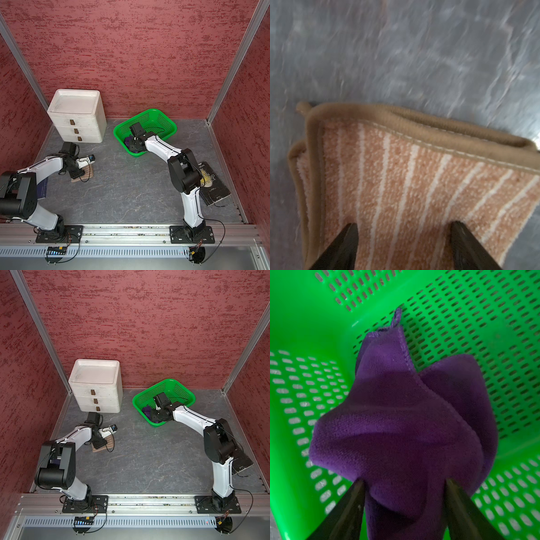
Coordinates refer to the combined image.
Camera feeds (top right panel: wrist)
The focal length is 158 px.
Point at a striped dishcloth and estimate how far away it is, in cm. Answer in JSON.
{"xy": [424, 195], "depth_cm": 9.1}
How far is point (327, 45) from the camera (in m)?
0.096
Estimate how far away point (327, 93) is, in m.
0.103
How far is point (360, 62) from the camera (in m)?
0.094
